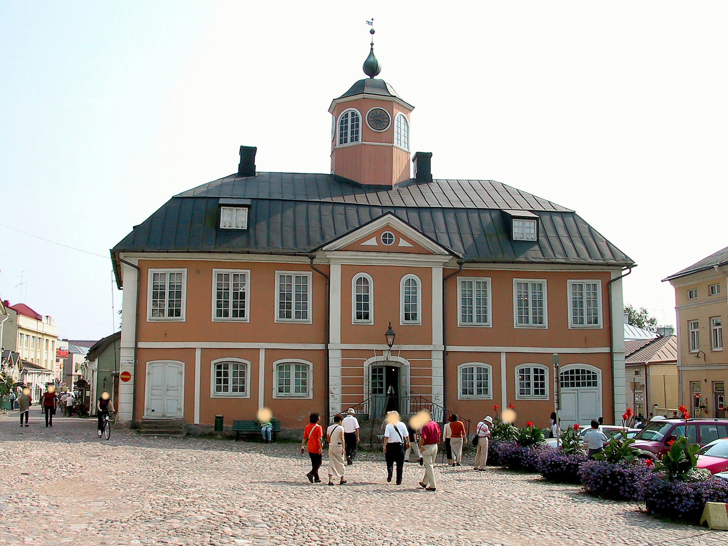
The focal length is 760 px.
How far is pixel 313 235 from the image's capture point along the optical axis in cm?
2622

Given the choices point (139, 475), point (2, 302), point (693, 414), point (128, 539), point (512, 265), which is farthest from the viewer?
point (2, 302)

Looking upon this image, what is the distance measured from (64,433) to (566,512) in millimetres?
16741

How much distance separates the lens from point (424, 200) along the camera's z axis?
2914 cm

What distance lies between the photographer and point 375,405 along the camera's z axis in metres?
25.0

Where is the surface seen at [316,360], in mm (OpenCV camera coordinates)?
(-1590, 2931, 25482)

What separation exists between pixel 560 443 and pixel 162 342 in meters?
13.1

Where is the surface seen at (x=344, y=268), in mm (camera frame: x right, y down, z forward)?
(-640, -142, 25186)

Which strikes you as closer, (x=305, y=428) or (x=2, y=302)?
(x=305, y=428)

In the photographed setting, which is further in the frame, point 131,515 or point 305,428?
point 305,428

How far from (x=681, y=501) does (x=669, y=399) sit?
3221 cm

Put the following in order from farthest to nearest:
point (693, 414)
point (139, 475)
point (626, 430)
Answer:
point (693, 414) → point (626, 430) → point (139, 475)

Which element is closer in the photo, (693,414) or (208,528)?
(208,528)

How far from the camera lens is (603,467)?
567 inches

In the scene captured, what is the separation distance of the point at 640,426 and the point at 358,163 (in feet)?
47.2

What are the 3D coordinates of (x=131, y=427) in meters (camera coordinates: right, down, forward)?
(-7.43, 4.93, 24.39)

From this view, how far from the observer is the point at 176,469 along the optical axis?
1621 centimetres

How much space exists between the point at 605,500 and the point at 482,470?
5.56m

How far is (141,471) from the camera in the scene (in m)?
15.6

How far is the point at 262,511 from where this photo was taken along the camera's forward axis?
37.5 feet

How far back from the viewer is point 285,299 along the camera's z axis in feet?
84.2

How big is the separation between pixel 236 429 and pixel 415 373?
20.0 ft

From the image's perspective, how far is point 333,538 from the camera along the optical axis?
9.84 metres
